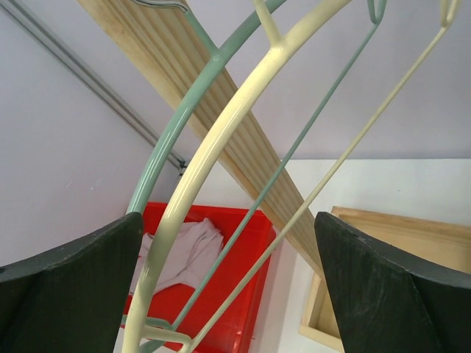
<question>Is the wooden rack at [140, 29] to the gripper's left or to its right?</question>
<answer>left</answer>
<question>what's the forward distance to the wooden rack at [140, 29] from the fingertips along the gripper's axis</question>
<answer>Looks like 6.7cm.</answer>
